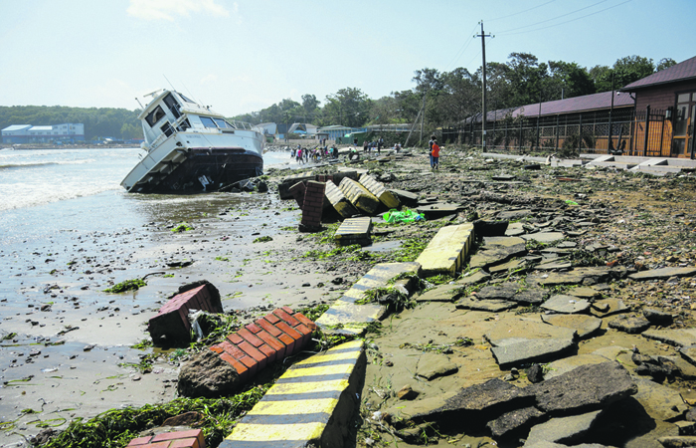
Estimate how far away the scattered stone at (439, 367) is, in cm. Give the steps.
Edges: (416, 374), (455, 363)
Actual size ≈ 26.1 cm
Size in pixels = √((455 − 416)² + (374 − 363)²) = 41 px
Focal length ≈ 420 px
Distance = focal length × actual size ÷ size in pixels = 420 × 26.1 ÷ 41 = 267.4 cm
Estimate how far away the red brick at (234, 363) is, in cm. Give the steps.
Edges: (223, 351), (247, 377)
Actual size ≈ 23.4 cm
Size in pixels = √((247 − 223)² + (377 − 351)²) = 35 px
Distance = focal length × actual size ÷ size in pixels = 420 × 23.4 ÷ 35 = 280.8 cm
